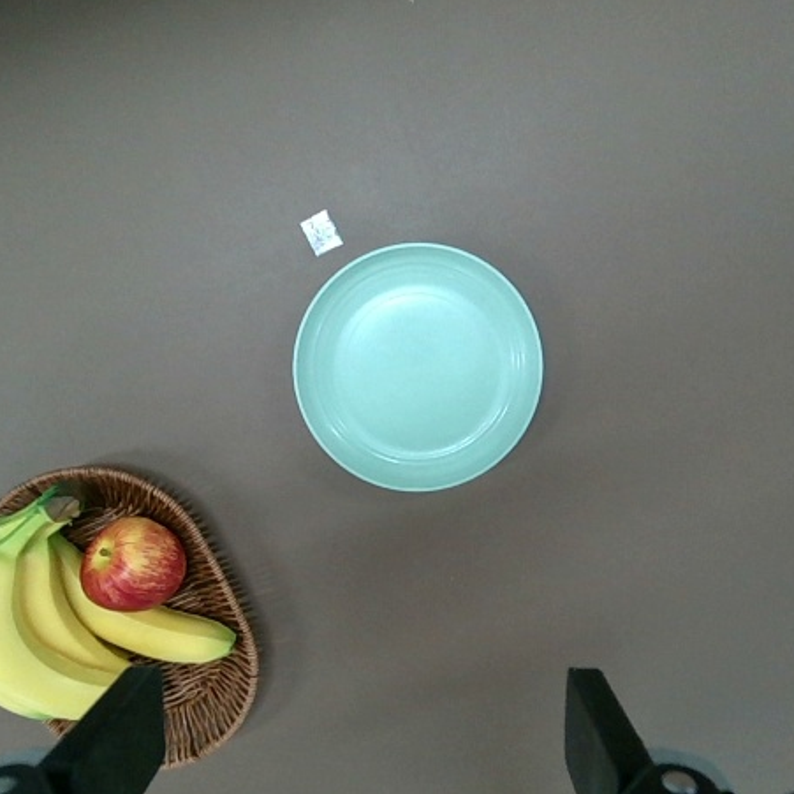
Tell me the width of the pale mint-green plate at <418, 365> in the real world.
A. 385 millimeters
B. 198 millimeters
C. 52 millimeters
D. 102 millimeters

B

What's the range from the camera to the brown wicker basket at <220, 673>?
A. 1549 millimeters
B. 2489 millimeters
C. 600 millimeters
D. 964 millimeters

C

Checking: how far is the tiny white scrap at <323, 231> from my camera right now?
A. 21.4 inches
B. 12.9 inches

A

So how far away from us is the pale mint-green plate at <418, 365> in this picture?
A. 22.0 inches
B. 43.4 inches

A

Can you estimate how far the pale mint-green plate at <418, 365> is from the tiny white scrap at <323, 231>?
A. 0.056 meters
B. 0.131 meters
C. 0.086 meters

B

